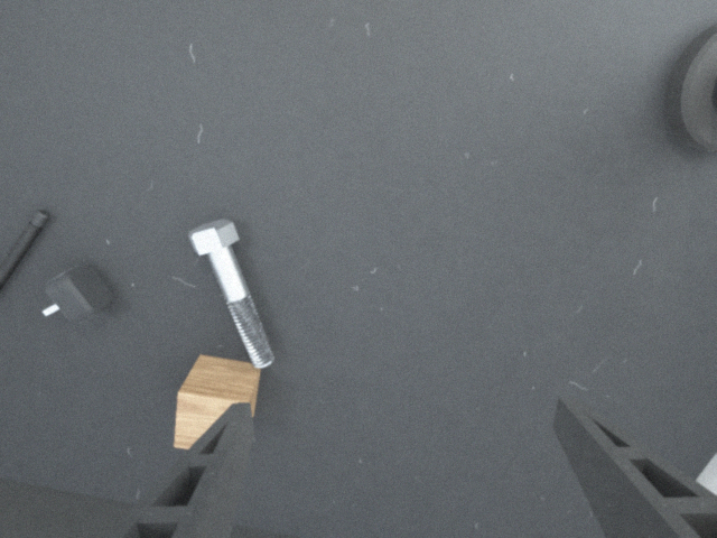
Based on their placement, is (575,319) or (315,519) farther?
(315,519)

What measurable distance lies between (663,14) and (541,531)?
492 millimetres

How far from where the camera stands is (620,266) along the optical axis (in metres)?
0.37

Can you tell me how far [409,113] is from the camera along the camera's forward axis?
0.32m

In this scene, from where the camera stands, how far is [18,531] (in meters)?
0.61

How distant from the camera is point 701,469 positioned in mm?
448

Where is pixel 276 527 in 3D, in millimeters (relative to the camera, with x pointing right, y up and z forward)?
(-87, -274, 465)

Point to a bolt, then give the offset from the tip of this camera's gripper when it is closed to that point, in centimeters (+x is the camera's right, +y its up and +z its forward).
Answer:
[233,286], offset (-10.7, 1.9, 24.1)

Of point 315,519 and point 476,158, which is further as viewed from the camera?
point 315,519

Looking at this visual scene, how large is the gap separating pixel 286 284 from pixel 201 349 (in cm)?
10.0

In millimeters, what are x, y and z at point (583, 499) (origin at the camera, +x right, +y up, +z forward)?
(236, -242, 460)

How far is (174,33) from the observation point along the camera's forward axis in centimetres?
29.8

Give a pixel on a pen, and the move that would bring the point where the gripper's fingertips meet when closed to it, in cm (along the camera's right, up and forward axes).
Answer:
(22,246), offset (-27.0, 5.0, 24.2)

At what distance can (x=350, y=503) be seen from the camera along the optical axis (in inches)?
17.93

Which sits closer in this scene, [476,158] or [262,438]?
[476,158]

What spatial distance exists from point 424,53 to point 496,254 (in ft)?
0.54

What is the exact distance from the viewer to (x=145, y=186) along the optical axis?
334mm

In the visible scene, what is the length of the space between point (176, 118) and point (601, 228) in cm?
33.8

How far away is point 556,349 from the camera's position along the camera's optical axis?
1.291 feet

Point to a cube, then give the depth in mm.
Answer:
(212,395), 343 mm
